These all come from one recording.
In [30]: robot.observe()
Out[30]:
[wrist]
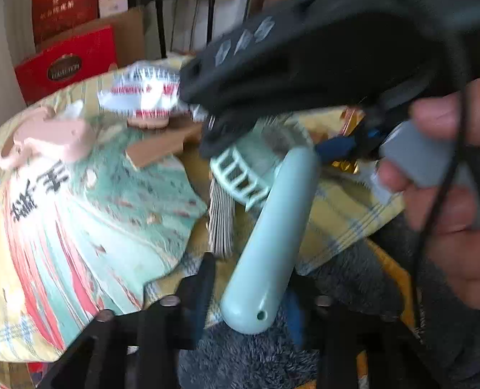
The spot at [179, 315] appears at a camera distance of 7.3cm.
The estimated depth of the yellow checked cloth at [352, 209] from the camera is 16.1cm.
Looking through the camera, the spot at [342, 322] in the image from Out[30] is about 6.3cm away.
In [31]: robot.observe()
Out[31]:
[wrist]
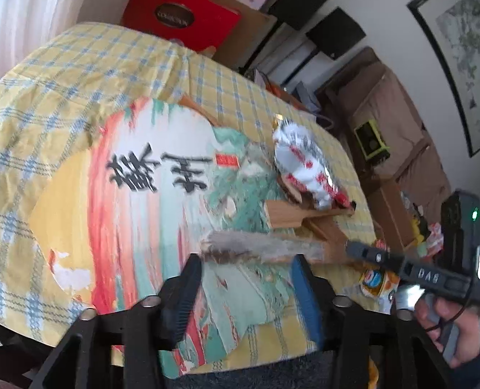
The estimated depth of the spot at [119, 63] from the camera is 20.1cm.
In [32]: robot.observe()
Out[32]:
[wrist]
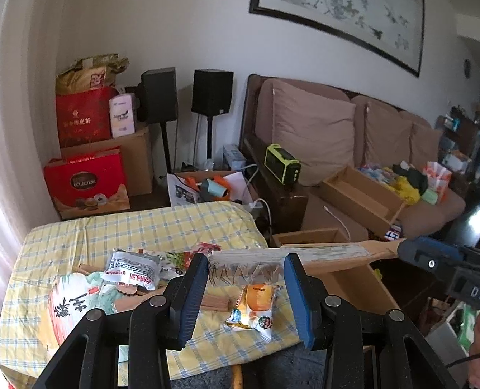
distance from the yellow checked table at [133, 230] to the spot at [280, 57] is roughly 117.6cm
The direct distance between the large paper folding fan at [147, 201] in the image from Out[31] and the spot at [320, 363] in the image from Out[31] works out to 20.7cm.
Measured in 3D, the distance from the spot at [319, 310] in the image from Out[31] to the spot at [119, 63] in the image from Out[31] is 29.6cm.
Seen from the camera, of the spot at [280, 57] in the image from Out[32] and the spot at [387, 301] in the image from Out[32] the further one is the spot at [280, 57] in the image from Out[32].
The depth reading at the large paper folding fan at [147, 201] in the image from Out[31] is 12.8cm.
